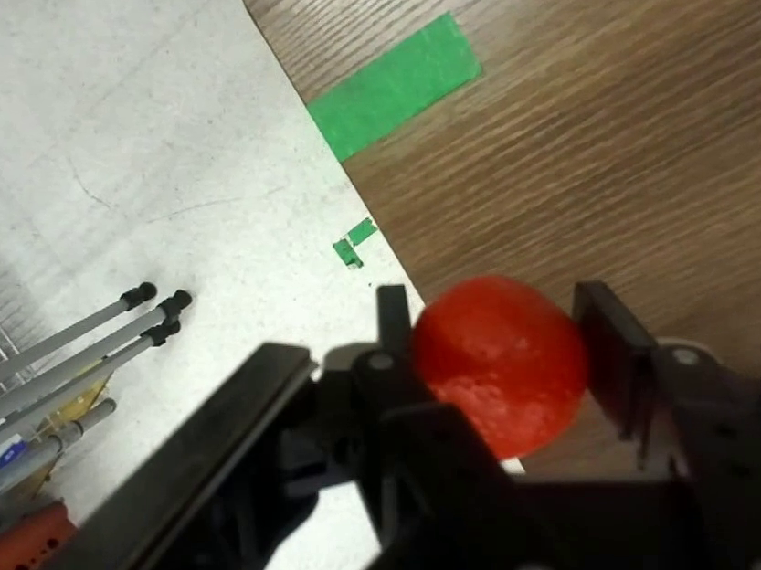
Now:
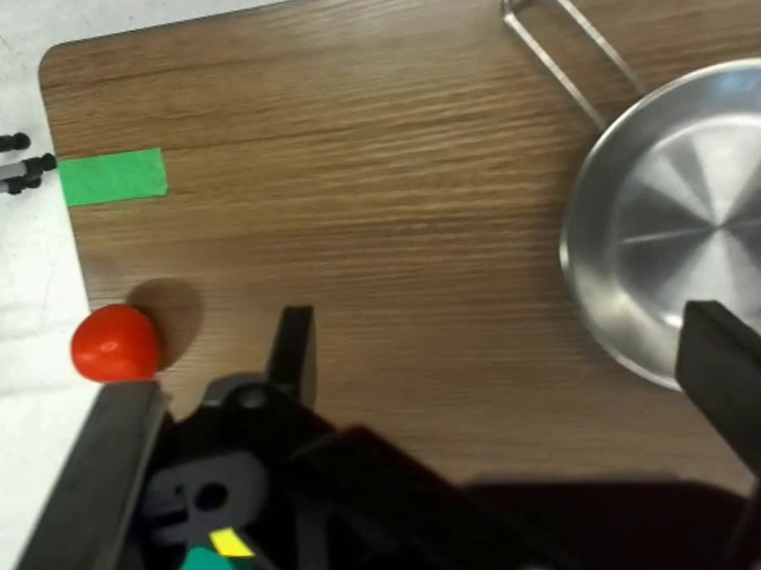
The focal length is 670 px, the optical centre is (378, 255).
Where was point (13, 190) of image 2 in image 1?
[157, 341]
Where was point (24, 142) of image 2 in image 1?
[151, 291]
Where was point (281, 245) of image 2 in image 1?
[692, 61]
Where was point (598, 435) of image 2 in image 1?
out of view
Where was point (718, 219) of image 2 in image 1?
out of view
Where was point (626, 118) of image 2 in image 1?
out of view
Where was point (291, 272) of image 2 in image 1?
[724, 96]
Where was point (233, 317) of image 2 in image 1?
[649, 211]
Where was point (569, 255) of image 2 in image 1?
out of view
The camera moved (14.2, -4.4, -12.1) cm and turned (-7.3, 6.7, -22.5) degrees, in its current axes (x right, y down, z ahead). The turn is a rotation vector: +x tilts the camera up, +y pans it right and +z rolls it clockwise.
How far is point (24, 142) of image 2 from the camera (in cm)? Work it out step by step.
Match in image 1: (151, 291)
Lens distortion: small
Without the rotation = (151, 291) rotated by (7.3, -6.7, 22.5) degrees = (80, 96)
Shift in x = 80 − 24 = 56 px
Pixels from centre = 80 − 378 = -298 px
Depth = (focal length × move right − pixels from centre × move ahead) ÷ shift = (670 × 14.2 − (-298) × (-12.1)) ÷ 56 = (9514 − 3605.8) ÷ 56 = 5908.2 ÷ 56 = 105.5 cm
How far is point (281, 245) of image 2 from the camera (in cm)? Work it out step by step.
Match in image 1: (692, 61)
Lens distortion: small
Without the rotation = (692, 61) rotated by (7.3, -6.7, 22.5) degrees = (676, 100)
Shift in x = 676 − 281 = 395 px
Pixels from centre = 676 − 378 = 298 px
Depth = (focal length × move right − pixels from centre × move ahead) ÷ shift = (670 × 14.2 − 298 × (-12.1)) ÷ 395 = (9514 − (-3605.8)) ÷ 395 = 13119.8 ÷ 395 = 33.2 cm
